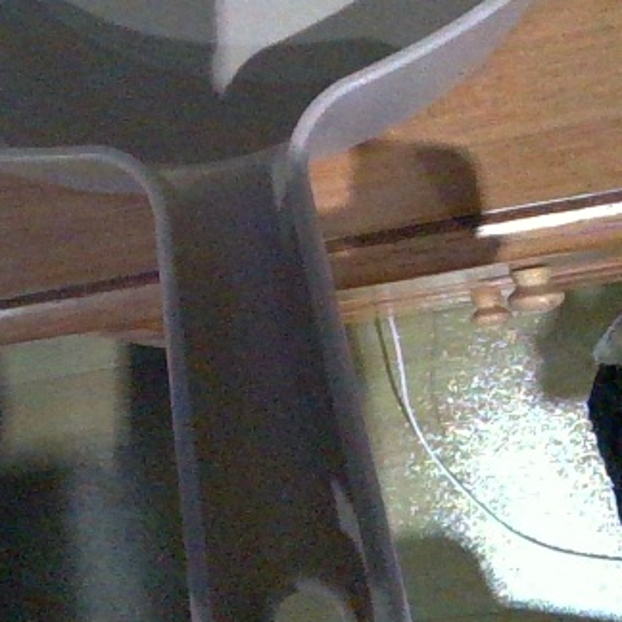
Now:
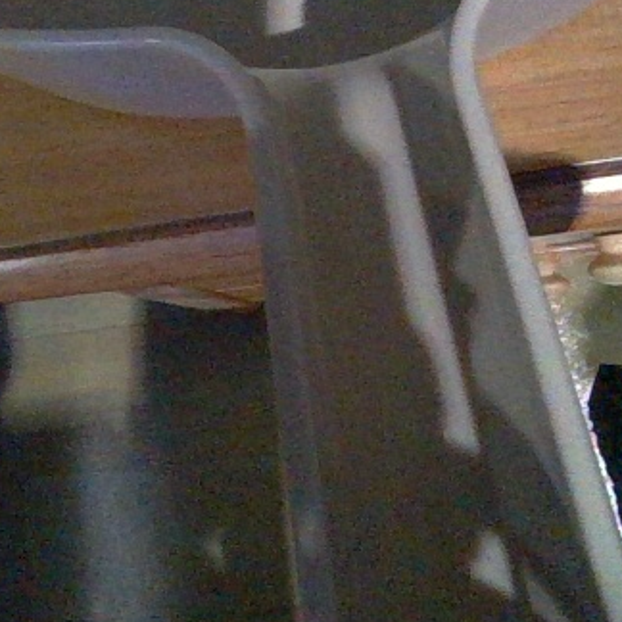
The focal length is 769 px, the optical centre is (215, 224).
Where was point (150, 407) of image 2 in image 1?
[136, 445]
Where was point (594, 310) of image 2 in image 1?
[547, 336]
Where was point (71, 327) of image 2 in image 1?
[59, 371]
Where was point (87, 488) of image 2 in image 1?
[77, 526]
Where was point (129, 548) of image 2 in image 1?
[119, 582]
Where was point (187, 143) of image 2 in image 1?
[135, 212]
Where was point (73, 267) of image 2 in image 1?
[48, 314]
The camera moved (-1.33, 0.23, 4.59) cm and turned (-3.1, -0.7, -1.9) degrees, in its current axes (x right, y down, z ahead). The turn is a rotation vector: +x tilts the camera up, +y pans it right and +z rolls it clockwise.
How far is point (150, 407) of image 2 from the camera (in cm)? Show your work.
In image 1: (136, 445)
Lens distortion: small
With the camera's turn undone = (136, 445) rotated by (3.1, 0.7, 1.9) degrees = (140, 398)
Shift in x = 140 − 150 = -10 px
Pixels from centre = 140 − 215 = -75 px
Depth = (focal length × move right − pixels from centre × move ahead) ÷ shift = (769 × (-1.33) − (-75) × 4.59) ÷ (-10) = (-1022.77 − (-344.25)) ÷ (-10) = -678.52 ÷ (-10) = 67.9 cm
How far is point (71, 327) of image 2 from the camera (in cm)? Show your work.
In image 1: (59, 371)
Lens distortion: small
With the camera's turn undone = (59, 371) rotated by (3.1, 0.7, 1.9) degrees = (66, 323)
Shift in x = 66 − 71 = -5 px, too small to triangulate
Estimated depth ≈ 70.5 cm
